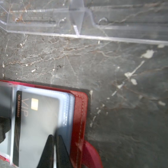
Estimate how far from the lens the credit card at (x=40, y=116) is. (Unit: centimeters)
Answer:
About 9.6 centimeters.
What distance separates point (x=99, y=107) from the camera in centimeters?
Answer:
About 9.6 centimeters.
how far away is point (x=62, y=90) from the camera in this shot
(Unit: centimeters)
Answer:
About 9.8 centimeters.
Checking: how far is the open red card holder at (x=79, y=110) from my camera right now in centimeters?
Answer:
About 9.3 centimeters.
